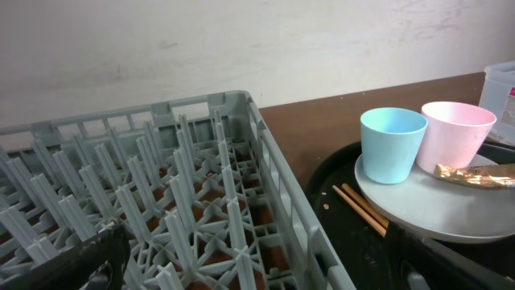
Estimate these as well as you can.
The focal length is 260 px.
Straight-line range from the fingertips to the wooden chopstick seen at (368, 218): 25 centimetres.
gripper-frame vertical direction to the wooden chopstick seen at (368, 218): Down.
